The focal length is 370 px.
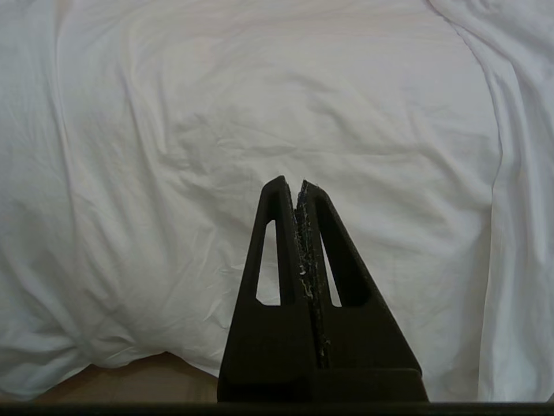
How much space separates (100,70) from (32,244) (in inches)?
8.37

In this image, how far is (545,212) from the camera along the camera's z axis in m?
0.339

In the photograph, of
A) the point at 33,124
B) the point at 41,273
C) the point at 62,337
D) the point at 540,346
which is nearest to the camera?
the point at 540,346

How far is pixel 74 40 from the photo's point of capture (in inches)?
16.61

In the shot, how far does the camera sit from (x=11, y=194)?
40.1 centimetres

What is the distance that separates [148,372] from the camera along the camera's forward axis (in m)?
0.716

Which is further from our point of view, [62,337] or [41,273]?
[62,337]

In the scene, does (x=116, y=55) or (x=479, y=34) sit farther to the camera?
(x=479, y=34)

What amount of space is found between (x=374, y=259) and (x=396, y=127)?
5.29 inches

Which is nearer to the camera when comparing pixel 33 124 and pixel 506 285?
pixel 506 285

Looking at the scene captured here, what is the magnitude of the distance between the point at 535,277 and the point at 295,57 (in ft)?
1.036

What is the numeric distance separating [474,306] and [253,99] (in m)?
0.323

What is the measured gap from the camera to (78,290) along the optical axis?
42.8cm

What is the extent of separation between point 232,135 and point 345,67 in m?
0.140

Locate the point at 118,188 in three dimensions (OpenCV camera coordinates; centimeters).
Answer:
(-17.1, -2.2, 39.5)

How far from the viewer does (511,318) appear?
355mm

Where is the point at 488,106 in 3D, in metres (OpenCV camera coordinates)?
(0.211, -0.102, 0.373)

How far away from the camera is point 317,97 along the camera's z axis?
380mm

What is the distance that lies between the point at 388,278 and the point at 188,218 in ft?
0.724

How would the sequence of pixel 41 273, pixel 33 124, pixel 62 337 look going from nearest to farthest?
pixel 33 124, pixel 41 273, pixel 62 337

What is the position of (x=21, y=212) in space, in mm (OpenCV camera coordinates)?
(-285, 5, 405)

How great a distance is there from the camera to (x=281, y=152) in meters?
0.378

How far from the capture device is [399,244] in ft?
1.254
